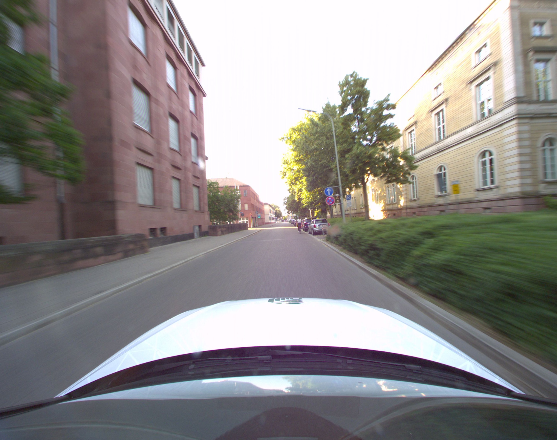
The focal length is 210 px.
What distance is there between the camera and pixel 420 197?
27.9 meters

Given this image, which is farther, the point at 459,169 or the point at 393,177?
the point at 459,169

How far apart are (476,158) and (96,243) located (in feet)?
93.6

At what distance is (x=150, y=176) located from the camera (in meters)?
12.8

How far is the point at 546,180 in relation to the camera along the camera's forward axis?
16350 millimetres

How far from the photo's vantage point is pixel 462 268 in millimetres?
3256

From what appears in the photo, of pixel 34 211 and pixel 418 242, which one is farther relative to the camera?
pixel 34 211

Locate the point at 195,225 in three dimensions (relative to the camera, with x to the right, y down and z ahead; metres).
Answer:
(-7.49, 0.56, 18.03)

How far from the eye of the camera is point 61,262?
6296 millimetres

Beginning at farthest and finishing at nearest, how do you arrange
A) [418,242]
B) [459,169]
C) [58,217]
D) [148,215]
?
[459,169] > [148,215] > [58,217] > [418,242]

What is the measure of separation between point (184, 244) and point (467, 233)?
46.9 ft

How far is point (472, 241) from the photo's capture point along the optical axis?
3.61m

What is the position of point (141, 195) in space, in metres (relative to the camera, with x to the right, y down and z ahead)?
(-8.08, -1.32, 11.92)

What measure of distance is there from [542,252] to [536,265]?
0.95 feet

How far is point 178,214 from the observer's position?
15250 millimetres

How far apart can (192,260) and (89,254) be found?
333cm

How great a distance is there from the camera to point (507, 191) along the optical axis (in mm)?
17153

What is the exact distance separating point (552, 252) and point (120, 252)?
11651mm

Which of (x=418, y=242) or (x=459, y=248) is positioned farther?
(x=418, y=242)

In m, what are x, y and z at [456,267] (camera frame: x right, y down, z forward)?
(2.77, 0.77, 3.32)

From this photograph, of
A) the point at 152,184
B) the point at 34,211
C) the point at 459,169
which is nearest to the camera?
the point at 34,211

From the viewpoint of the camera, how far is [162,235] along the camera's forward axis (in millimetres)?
13562

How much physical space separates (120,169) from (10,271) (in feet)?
20.4
